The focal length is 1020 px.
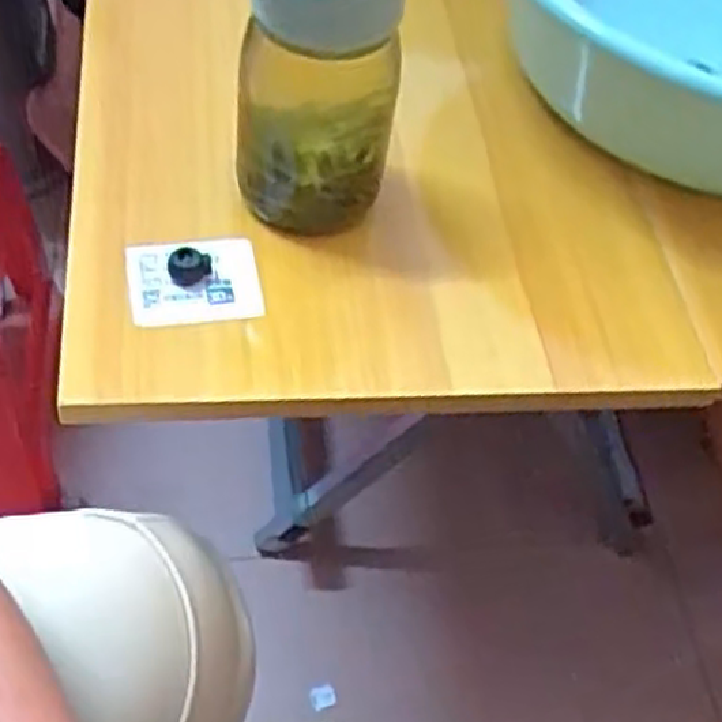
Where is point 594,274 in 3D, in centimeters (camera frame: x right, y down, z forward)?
(13.6, -5.0, 60.2)

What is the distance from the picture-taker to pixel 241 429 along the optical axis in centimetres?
82.1

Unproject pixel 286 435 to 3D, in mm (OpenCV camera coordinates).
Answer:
(-60, 60, 824)

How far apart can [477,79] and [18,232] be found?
1.560 ft

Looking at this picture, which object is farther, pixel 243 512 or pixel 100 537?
pixel 243 512

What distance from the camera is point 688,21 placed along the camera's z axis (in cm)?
68.1

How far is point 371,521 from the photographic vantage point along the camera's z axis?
91.3 centimetres

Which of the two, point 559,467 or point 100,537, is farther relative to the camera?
point 559,467

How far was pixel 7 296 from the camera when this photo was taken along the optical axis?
1.056 meters

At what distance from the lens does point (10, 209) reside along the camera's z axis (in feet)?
3.111

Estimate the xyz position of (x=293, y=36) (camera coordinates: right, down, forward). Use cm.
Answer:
(-2.8, -13.3, 42.2)

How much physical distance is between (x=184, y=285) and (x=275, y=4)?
130 mm

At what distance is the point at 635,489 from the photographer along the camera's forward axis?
0.931 m

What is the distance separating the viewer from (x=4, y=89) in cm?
110.2

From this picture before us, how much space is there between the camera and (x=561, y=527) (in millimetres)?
946

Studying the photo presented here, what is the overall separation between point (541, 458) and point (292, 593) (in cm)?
26.6

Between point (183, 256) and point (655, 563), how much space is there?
66.6 cm

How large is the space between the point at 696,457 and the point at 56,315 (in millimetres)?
659

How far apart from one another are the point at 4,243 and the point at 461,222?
598 mm

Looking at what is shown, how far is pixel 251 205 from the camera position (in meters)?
0.495
